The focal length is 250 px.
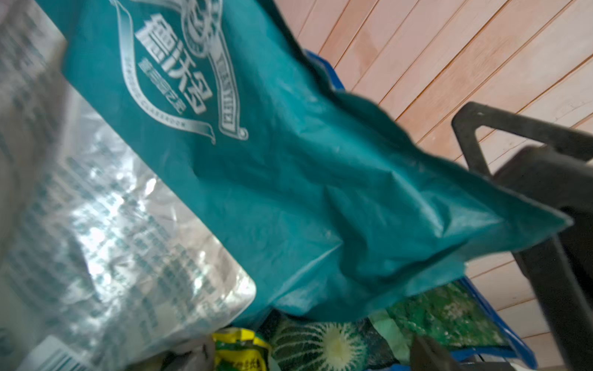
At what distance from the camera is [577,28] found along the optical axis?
0.359 m

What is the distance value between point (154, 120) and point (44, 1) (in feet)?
0.178

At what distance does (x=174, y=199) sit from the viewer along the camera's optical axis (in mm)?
93

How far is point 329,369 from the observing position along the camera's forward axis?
14.3 cm

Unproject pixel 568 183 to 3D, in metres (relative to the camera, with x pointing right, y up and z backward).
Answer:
(0.076, 0.000, -0.065)

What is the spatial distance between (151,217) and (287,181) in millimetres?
49

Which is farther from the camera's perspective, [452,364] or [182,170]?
[182,170]

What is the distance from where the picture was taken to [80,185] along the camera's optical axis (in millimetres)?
89

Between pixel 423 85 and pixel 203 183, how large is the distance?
20.78 inches

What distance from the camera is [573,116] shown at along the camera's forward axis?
0.376 meters

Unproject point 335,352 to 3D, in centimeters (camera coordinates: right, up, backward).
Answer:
(2.3, -9.4, -14.3)

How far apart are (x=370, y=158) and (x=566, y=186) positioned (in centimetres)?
5.4

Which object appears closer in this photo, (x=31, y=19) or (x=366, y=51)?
(x=31, y=19)

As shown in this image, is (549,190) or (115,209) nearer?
(549,190)

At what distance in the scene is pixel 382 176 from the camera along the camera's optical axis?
0.240 feet

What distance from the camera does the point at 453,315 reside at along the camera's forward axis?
4.80 inches

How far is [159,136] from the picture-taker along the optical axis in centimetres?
9.2

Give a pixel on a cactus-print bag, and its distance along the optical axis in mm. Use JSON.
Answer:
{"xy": [321, 350], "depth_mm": 144}

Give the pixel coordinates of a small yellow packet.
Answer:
[235,365]
